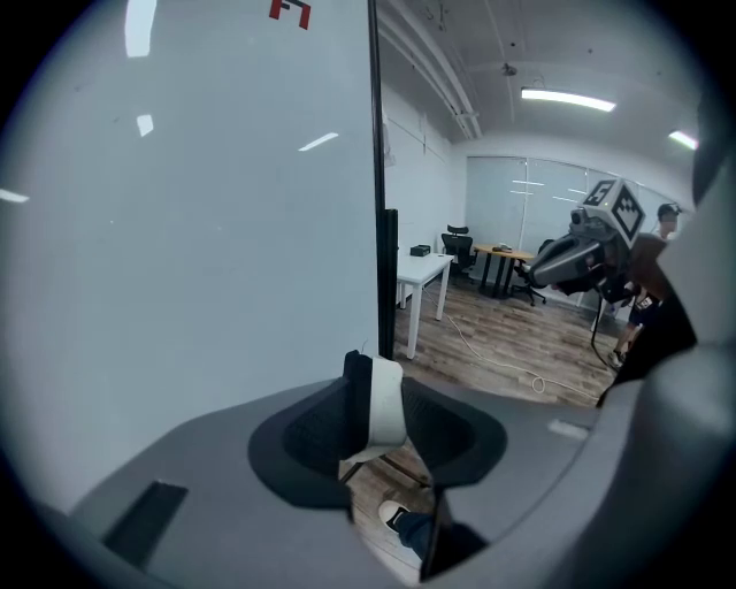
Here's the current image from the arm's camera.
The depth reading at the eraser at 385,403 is 3.7 in.
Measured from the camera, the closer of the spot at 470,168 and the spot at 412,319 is the spot at 412,319.
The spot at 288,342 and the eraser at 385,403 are 4.8 in apart.
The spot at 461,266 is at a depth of 117.0 in.
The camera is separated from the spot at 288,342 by 6.7 in.
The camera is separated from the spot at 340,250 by 7.8 in.
